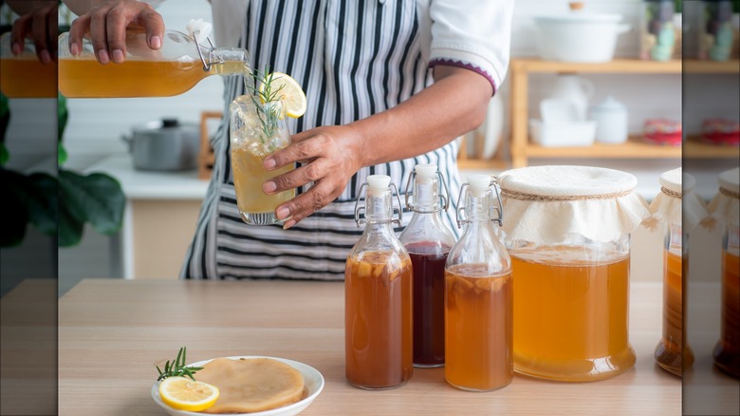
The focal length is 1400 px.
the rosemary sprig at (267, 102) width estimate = 0.1 ft
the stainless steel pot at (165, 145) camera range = 12.1 ft
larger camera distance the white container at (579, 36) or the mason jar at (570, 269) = The white container
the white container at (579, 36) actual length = 0.8 ft
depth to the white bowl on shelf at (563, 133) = 12.2 ft
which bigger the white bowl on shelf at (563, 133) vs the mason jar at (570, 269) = The mason jar
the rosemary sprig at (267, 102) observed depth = 6.4 ft
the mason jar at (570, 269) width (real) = 0.5 ft
